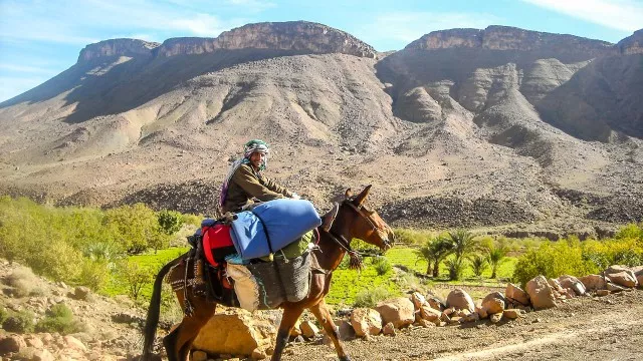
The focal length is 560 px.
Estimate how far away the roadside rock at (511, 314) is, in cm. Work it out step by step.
Opposite edges: (502, 314), (521, 314)
Real size ≈ 34.2 cm
Size in pixels = 521 − 502 = 19 px
Depth = focal length × real size ÷ size in pixels = 560 × 34.2 ÷ 19 = 1008.0 cm
